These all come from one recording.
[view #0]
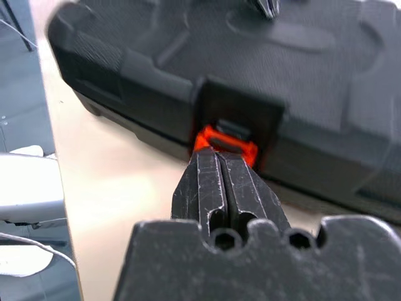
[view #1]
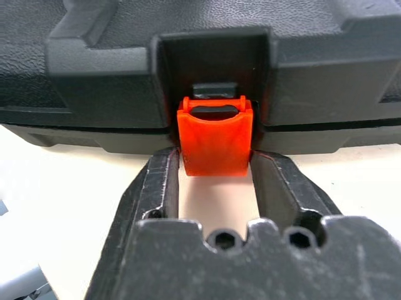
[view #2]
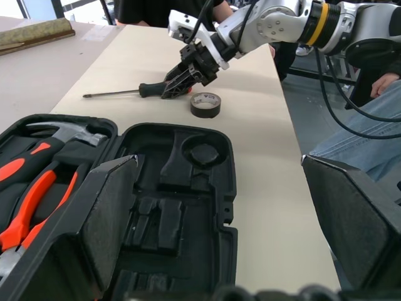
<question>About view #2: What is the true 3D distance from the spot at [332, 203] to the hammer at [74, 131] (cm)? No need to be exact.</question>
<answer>32</answer>
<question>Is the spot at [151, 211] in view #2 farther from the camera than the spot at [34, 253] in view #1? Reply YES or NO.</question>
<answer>YES</answer>
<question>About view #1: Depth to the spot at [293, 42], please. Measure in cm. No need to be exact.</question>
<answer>7</answer>
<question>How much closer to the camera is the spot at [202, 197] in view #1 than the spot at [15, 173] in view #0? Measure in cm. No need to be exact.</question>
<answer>19</answer>
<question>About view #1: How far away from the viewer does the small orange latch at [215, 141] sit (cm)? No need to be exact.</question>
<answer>9</answer>
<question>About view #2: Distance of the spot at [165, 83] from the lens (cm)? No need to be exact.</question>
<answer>43</answer>
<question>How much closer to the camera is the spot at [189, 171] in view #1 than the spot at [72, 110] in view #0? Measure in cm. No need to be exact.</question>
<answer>8</answer>
